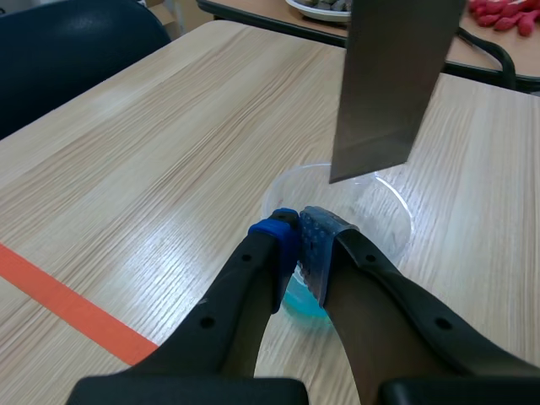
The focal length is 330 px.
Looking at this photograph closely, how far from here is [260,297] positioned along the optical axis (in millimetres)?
83

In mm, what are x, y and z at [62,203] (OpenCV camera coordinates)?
(-205, -5, 319)

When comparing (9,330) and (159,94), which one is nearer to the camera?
(9,330)

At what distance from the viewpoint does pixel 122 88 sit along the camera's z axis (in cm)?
45.6

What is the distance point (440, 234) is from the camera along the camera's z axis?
304 mm

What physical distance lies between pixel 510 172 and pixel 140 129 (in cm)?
42.5

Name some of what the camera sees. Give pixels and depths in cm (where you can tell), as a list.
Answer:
- blue beaker (389, 203)
- strip (392, 83): 12.1 cm

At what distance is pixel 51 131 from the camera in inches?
15.41

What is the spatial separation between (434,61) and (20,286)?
0.319 metres

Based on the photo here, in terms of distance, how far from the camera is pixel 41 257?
0.279 metres

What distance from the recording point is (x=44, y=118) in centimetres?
40.7

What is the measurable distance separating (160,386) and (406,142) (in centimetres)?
14.2

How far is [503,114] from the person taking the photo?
0.433 m

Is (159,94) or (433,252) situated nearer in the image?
(433,252)

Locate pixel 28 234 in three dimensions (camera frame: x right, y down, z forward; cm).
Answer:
(-22.1, 2.3, 29.5)

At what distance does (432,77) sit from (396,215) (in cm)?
11.0

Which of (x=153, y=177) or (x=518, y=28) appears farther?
(x=518, y=28)

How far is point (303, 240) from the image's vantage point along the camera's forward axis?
0.371 ft
